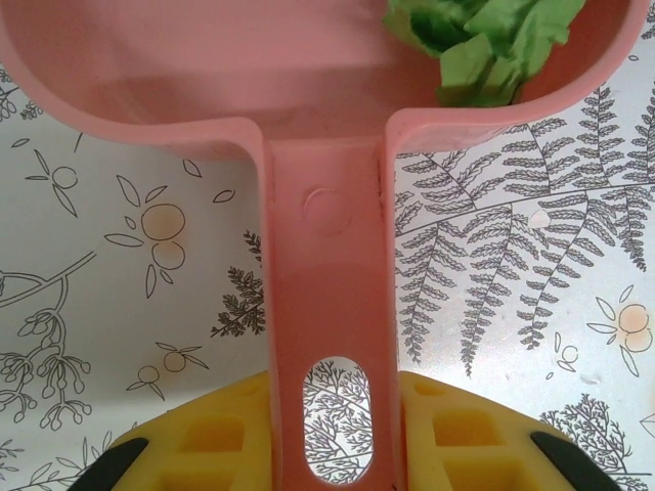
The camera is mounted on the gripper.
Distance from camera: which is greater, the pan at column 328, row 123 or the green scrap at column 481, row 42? pan
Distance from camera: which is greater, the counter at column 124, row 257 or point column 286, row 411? counter at column 124, row 257
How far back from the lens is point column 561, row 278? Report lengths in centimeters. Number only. 12.9
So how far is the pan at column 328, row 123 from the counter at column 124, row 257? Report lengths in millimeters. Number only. 72
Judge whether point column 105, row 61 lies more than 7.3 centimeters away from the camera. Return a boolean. true
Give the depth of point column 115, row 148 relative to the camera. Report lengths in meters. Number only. 0.115
